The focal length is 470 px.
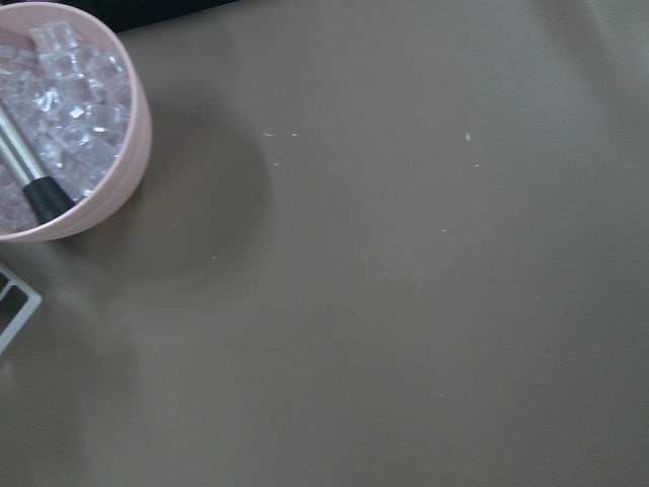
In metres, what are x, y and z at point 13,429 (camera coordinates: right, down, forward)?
(-0.251, 0.148, 0.378)

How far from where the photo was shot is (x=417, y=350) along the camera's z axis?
362 mm

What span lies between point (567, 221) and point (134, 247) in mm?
359

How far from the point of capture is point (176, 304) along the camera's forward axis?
0.390m

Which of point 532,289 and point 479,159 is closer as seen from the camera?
point 532,289

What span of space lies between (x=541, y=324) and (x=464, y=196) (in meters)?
0.115

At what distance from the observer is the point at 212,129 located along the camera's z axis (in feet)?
1.393

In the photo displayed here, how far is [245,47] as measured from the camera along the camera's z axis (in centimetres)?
43.9

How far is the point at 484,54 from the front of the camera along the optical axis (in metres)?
0.415

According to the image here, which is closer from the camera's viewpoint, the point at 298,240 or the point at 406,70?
the point at 298,240

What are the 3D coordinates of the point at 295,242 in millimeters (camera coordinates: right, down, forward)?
(-24, -3, 393)

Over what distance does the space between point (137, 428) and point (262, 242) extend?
0.175 metres

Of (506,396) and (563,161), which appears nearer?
(506,396)

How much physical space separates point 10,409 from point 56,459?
58mm

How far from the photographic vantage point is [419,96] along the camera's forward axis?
41.2cm

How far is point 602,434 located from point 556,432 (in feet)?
0.106

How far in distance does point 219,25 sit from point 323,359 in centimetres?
32.3

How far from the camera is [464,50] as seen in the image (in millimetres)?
418

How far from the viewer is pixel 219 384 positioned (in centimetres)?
37.0

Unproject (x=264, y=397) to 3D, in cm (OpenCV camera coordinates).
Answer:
(-4.7, 11.7, 36.5)

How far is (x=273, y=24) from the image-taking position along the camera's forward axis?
44.2 cm
